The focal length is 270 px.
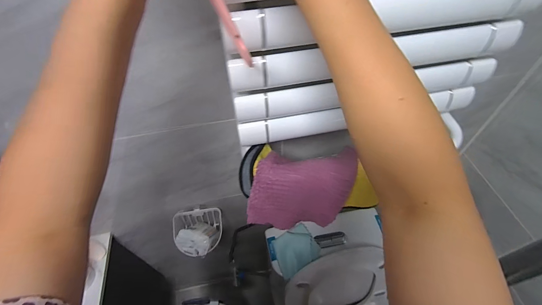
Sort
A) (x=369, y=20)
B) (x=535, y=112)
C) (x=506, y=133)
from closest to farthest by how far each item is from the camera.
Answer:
(x=369, y=20), (x=535, y=112), (x=506, y=133)

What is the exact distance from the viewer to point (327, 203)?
473 millimetres

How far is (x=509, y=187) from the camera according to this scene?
74.7cm

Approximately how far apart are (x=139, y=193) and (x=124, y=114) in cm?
32.7

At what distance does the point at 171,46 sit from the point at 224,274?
3.930ft

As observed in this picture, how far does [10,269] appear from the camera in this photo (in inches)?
8.15

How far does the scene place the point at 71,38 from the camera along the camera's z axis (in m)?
0.18

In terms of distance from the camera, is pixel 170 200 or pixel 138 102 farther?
pixel 170 200

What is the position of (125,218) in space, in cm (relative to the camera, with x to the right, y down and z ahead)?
(-41.7, 18.8, 77.3)

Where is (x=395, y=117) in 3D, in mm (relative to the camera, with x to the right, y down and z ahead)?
(99, -28, 213)

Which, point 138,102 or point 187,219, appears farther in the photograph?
point 187,219

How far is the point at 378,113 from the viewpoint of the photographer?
0.715 ft

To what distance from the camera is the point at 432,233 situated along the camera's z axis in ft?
0.71

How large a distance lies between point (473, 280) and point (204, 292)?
1.34 metres

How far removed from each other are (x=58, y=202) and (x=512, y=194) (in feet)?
3.25

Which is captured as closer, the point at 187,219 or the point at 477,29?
the point at 477,29

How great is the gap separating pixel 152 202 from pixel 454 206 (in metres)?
0.72

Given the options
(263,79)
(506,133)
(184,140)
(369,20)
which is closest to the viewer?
(369,20)

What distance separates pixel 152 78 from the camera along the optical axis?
1.465 feet

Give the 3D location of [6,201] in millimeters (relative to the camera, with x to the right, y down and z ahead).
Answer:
(-208, 39, 211)

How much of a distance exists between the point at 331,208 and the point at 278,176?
115mm

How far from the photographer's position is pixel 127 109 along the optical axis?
1.505 feet

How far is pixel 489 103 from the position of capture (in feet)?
2.28
